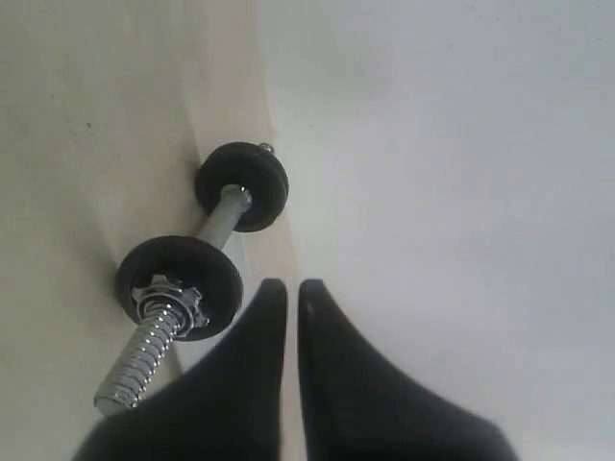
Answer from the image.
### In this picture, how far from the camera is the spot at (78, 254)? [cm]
24.5 cm

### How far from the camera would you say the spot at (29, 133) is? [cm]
21.6 cm

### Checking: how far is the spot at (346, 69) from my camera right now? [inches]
22.1 in

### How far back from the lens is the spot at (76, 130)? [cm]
24.6 cm

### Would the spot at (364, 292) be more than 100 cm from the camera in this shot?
nope

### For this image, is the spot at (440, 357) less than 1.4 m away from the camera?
yep

